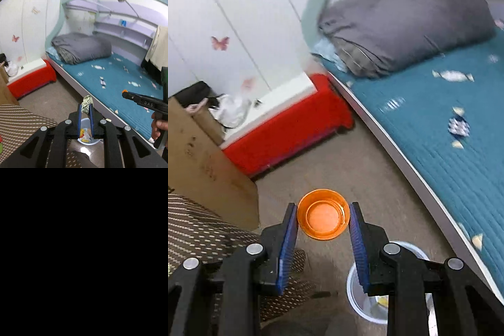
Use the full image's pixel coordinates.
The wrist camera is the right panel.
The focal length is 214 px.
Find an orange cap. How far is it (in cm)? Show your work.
Location: (322, 217)
Edges: (321, 189), (326, 241)
Span in pixels = sqrt((326 - 321)^2 + (241 - 189)^2) = 52 px
Real span: about 3.1 cm
Depth = focal length * real span / span in pixels = 214 * 3.1 / 52 = 12.8 cm
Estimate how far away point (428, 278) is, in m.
0.063
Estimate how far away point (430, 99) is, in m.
0.646
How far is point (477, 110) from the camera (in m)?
0.523
